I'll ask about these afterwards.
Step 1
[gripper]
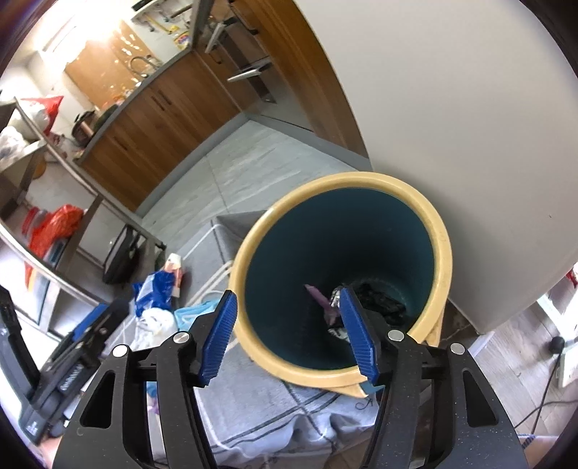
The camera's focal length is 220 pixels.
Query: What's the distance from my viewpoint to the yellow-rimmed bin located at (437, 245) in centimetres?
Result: Around 17.6 centimeters
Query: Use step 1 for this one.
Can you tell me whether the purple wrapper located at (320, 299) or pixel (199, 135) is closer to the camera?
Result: The purple wrapper located at (320, 299)
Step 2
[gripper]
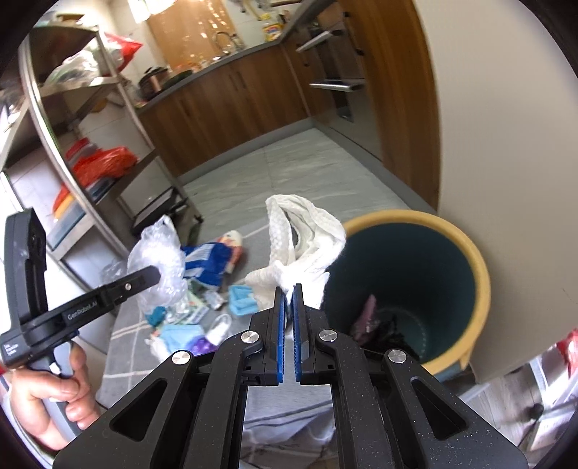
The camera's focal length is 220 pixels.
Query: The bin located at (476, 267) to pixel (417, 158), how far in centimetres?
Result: Around 38.1 centimeters
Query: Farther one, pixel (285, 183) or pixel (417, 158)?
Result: Pixel (285, 183)
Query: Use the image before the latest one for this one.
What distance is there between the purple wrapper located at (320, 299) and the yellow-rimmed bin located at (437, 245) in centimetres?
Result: Around 24.7 centimeters
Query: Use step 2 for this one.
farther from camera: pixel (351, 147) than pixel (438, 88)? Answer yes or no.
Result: Yes
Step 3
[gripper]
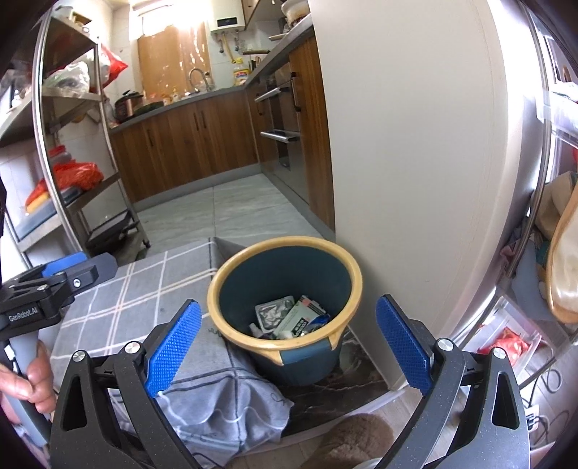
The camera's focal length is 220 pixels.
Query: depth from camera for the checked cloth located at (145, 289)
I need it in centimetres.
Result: Around 44.0 centimeters
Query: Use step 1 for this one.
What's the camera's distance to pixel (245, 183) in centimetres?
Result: Around 96.4 centimeters
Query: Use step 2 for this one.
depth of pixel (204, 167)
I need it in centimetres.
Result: Around 164.9 centimeters
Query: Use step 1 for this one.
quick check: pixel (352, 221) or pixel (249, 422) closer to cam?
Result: Pixel (249, 422)
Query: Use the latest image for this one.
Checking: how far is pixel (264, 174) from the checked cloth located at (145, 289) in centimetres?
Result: Around 151.8 centimeters
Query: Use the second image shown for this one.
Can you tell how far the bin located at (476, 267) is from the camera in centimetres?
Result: Around 21.0 centimeters
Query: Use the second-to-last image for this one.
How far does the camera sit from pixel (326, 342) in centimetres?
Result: Around 7.3 centimeters
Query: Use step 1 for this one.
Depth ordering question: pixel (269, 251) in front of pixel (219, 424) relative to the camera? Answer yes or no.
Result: No
